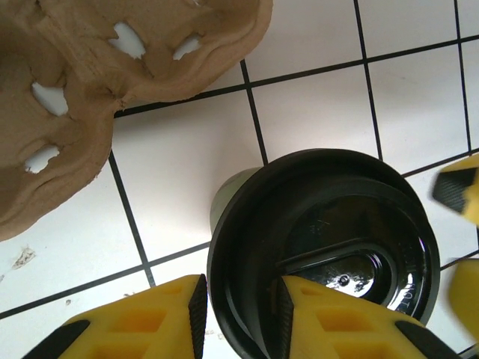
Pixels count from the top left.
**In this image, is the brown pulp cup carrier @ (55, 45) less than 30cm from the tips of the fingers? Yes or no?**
Yes.

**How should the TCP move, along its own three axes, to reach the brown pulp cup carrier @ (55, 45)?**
Left: 8.6cm, up: 6.8cm, forward: 8.0cm.

